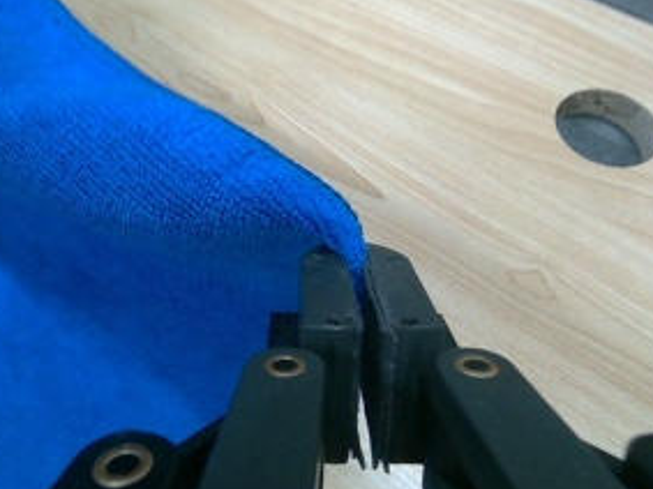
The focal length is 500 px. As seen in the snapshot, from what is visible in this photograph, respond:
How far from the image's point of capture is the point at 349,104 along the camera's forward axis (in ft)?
0.85

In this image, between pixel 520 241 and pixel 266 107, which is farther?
pixel 266 107

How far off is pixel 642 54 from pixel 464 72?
0.321 ft

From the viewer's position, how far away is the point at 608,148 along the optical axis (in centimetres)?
24.7

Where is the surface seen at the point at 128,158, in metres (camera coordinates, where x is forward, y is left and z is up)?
(0.130, 0.052, 0.023)

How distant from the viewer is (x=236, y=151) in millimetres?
122

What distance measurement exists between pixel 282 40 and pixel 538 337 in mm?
203

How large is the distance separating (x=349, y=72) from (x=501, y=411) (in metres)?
0.24

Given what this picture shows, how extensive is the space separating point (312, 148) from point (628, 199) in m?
0.15

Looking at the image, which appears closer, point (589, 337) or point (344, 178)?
point (589, 337)

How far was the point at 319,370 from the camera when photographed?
6.9 cm

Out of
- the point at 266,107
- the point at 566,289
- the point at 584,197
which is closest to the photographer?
the point at 566,289

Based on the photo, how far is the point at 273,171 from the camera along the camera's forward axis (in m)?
0.11

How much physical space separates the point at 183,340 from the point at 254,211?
90mm

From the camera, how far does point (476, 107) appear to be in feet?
0.85

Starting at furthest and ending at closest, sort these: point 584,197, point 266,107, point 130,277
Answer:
point 266,107, point 584,197, point 130,277

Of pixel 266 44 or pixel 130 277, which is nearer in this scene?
pixel 130 277

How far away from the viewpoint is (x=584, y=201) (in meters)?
0.23

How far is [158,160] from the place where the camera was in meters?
0.13

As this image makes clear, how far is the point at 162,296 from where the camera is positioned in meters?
0.18

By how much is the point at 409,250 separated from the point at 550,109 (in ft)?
0.37

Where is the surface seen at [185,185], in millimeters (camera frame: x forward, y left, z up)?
(122, 35, 14)

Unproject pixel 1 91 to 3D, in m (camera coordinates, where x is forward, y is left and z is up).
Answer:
(0.154, 0.103, 0.048)
